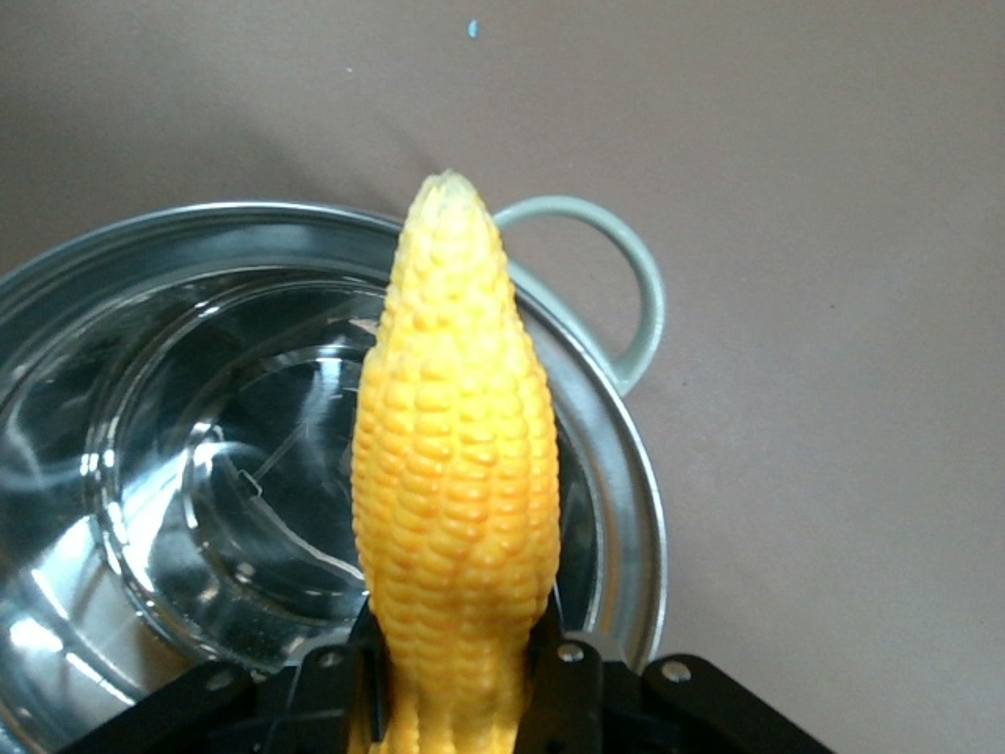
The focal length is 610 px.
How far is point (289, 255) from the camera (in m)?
0.180
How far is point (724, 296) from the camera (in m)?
0.317
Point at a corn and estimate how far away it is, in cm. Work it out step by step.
Position in the image: (456, 451)
Edge pixels: (354, 463), (556, 463)
Apparent span = 556 - 354 = 202 px
Physical span ~ 4.3 cm
Distance from the camera = focal length * physical span / apparent span = 610 * 4.3 / 202 = 13.0 cm
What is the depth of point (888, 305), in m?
0.327
